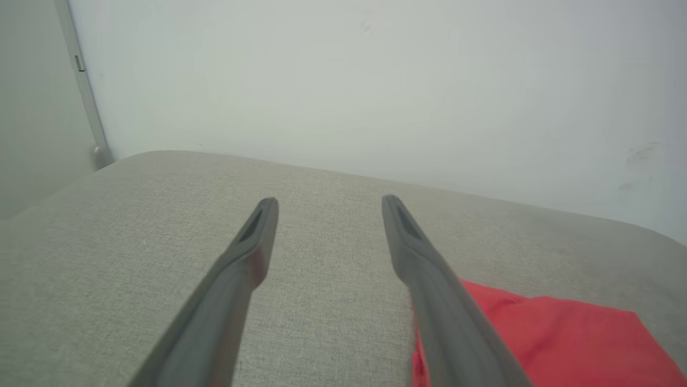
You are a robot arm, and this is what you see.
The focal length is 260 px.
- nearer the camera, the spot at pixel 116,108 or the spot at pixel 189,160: the spot at pixel 189,160
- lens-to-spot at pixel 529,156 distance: 25.3 inches
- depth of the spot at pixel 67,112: 23.6 inches
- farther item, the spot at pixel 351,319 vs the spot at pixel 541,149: the spot at pixel 541,149
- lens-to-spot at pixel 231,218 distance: 12.7 inches
